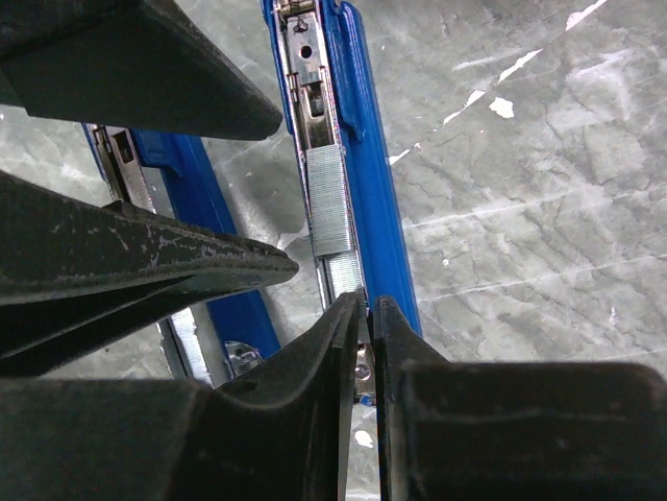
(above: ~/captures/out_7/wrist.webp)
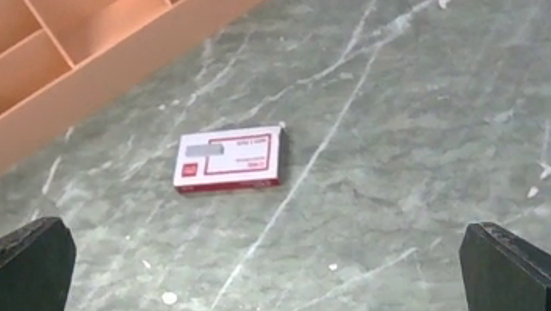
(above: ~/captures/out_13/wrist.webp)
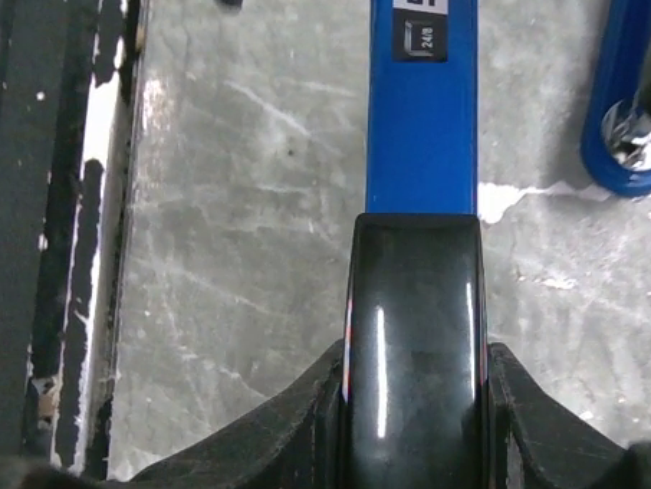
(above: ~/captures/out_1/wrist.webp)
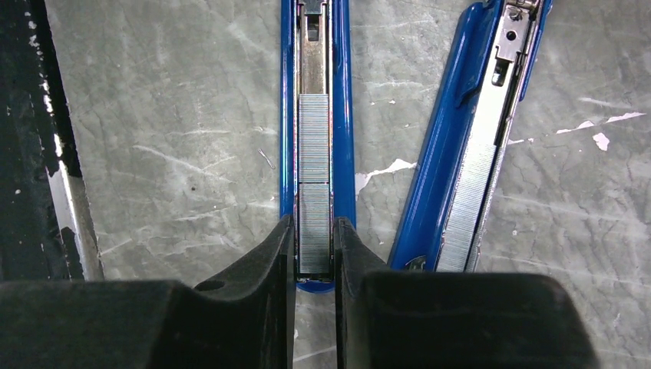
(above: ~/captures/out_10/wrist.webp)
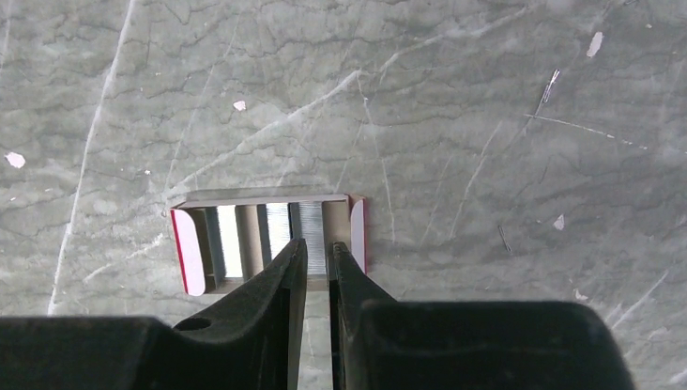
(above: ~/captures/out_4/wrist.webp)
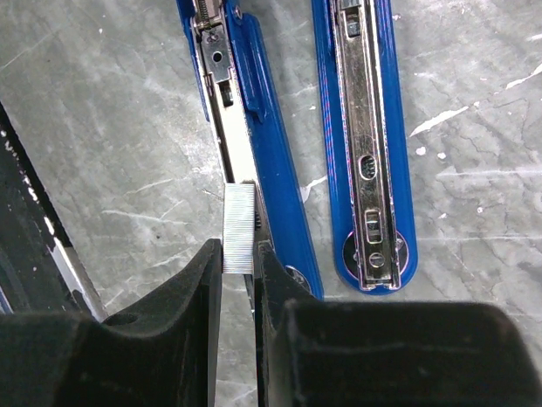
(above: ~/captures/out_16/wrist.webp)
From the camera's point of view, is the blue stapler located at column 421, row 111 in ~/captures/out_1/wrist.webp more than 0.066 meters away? yes
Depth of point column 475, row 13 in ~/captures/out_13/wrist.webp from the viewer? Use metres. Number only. 0.452
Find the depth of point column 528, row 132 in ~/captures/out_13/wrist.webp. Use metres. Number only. 0.394
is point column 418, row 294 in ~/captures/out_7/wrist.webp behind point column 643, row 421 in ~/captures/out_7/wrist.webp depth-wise yes
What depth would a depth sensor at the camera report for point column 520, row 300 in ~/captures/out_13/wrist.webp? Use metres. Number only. 0.110
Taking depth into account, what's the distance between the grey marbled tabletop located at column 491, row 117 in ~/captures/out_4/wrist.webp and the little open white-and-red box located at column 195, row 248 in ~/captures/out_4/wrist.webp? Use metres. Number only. 0.125
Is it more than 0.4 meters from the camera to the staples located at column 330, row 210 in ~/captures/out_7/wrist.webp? no
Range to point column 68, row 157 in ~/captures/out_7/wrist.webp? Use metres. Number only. 0.211
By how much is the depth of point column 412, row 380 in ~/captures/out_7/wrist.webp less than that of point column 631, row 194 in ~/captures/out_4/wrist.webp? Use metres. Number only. 0.127
